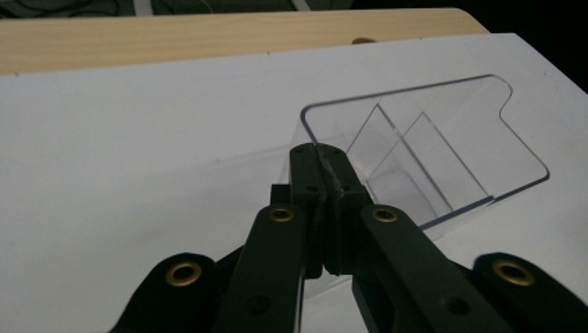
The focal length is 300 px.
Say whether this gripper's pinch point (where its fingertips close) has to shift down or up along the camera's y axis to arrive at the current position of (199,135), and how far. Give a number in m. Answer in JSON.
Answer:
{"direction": "up", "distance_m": 0.025}

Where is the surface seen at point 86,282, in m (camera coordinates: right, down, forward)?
(-0.111, 0.062, 0.160)

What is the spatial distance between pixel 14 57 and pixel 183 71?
13.6cm

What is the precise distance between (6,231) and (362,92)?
278 mm

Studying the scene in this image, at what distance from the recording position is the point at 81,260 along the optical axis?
0.541ft

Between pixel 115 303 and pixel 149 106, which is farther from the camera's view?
pixel 149 106

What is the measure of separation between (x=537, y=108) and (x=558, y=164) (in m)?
0.080

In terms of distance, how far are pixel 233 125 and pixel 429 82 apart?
0.717 feet

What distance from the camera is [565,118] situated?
347mm

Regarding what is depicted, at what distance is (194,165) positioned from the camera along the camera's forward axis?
210 millimetres

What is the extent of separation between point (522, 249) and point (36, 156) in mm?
352

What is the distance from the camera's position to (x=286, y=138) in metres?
0.241

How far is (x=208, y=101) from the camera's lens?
9.56 inches

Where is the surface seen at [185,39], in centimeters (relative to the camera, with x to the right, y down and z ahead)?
(-11.0, -12.8, 30.1)

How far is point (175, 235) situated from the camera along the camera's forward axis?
0.183 m

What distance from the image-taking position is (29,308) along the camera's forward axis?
149mm

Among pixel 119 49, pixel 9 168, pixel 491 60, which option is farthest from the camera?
pixel 491 60

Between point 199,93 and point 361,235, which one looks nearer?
point 361,235

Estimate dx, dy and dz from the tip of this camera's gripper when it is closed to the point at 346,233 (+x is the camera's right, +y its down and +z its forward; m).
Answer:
(0.005, 0.017, -0.028)

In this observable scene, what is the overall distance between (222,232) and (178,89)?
126mm

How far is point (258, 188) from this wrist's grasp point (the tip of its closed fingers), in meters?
0.107

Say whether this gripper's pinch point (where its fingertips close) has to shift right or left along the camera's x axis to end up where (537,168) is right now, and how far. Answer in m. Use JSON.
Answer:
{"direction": "right", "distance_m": 0.120}

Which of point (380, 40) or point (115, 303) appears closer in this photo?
point (115, 303)

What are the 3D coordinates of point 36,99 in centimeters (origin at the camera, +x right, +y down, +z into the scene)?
(-18.2, -4.8, 21.1)

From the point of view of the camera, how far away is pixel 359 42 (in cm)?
36.9

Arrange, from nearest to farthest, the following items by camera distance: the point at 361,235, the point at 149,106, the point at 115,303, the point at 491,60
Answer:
the point at 361,235, the point at 115,303, the point at 149,106, the point at 491,60

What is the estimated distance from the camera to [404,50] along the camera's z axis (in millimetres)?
344
